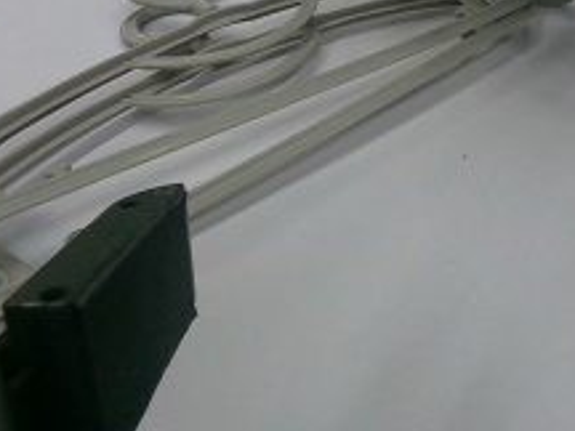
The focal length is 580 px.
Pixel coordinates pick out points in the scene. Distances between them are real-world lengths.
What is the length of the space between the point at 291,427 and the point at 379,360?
0.123ft

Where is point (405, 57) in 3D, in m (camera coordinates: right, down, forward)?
(0.069, -0.092, 0.325)

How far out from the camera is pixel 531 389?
0.192m

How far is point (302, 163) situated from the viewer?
0.277 meters

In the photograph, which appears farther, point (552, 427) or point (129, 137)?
point (129, 137)

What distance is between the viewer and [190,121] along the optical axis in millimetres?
304

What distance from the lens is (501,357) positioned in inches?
7.90

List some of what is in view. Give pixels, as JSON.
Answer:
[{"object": "hangers", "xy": [232, 83]}]

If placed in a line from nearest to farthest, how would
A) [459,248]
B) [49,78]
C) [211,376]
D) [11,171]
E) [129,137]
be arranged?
[211,376] < [459,248] < [11,171] < [129,137] < [49,78]

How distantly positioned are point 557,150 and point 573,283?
0.082m

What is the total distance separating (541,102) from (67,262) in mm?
283

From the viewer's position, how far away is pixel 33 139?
11.71 inches

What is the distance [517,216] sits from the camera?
24.4 cm

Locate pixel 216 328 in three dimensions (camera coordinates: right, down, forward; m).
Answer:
(-0.025, 0.041, 0.219)

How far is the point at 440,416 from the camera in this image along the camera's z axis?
0.189 meters

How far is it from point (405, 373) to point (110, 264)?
5.81 inches

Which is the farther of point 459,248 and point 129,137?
point 129,137

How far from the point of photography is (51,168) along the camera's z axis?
0.285m
